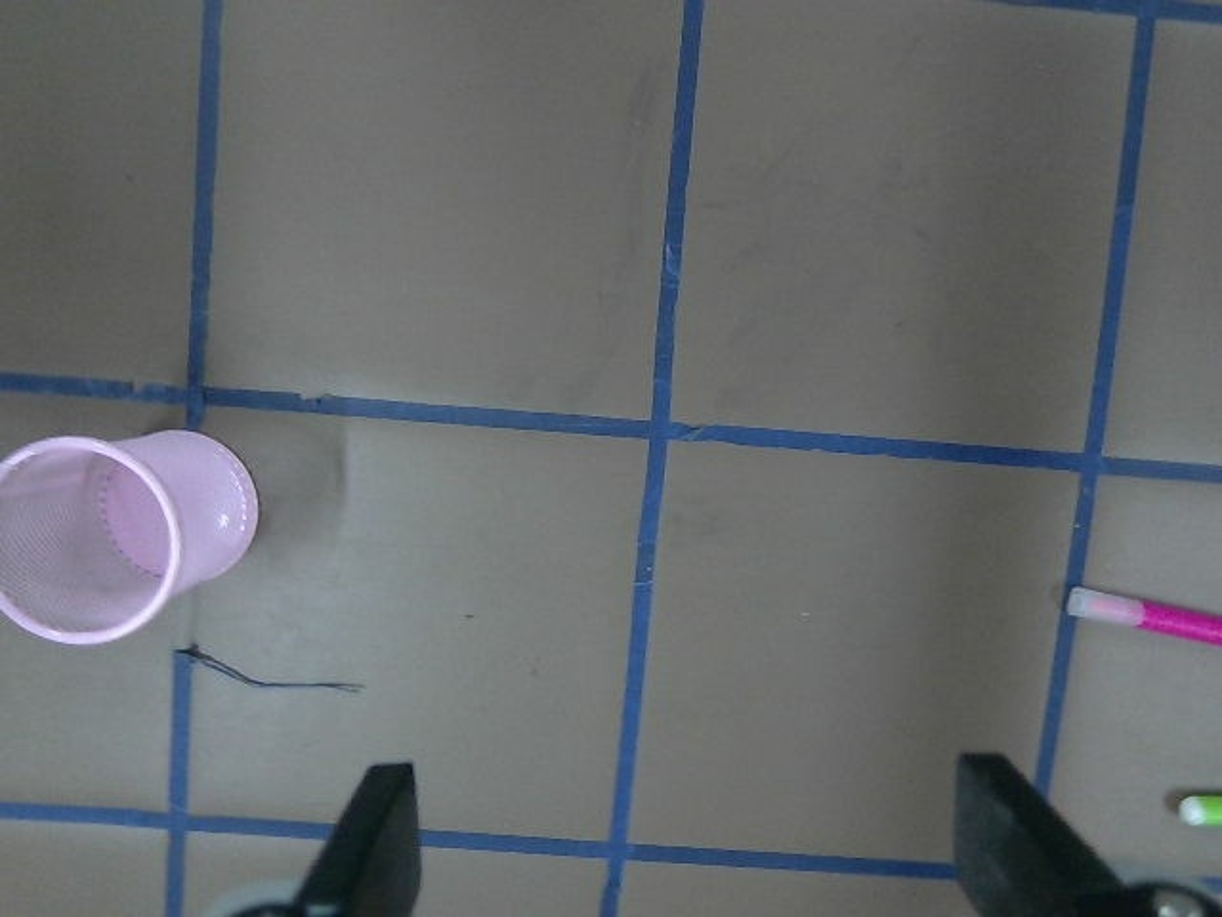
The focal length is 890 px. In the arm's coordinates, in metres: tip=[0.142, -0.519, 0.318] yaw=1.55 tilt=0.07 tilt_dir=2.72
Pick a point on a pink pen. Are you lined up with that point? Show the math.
Pink pen: at (1165, 619)
Going straight down, the gripper lands at: (622, 538)
Error right in the image ~ 0.297 m
Error up in the image ~ -0.053 m
Image right, in the arm's axes = (cos(yaw), sin(yaw)) = (cos(1.55), sin(1.55)) = (0.021, 1.000)
Image up, in the arm's axes = (-sin(yaw), cos(yaw)) = (-1.000, 0.021)
Move = error right * image right + error up * image up = 0.297 * (0.021, 1.000) + (-0.053) * (-1.000, 0.021) = (0.059, 0.296) m
Goal = tip + move = (0.142, -0.519) + (0.059, 0.296) = (0.201, -0.223) m
Length of the move = sqrt(0.059**2 + 0.296**2) = 0.302 m
Lined up (within 0.02 m)? 0.302 >= 0.02, so no
